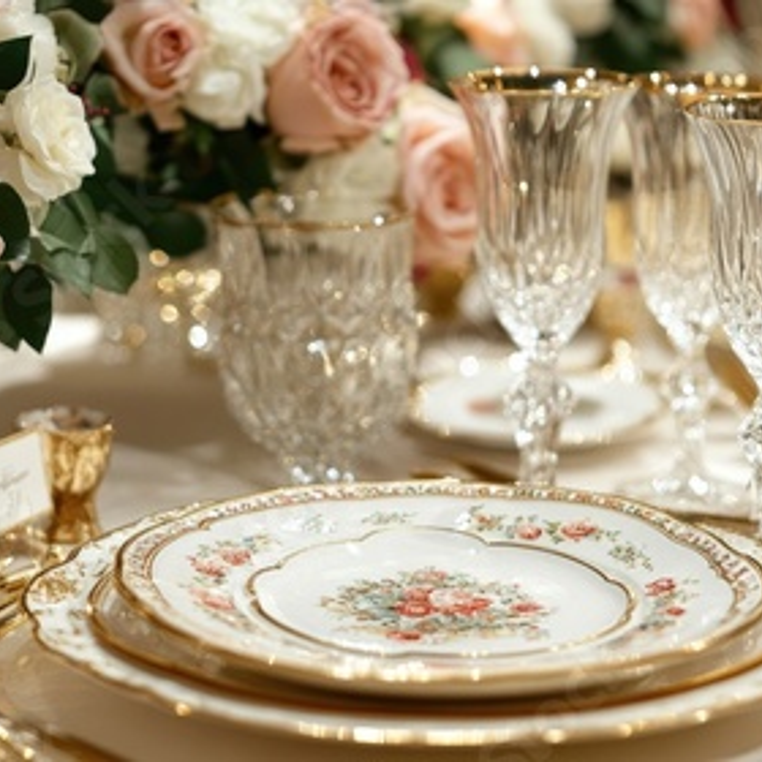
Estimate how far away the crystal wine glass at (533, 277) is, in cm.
121.0
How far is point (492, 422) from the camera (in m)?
1.396
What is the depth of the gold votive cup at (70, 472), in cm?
119.7
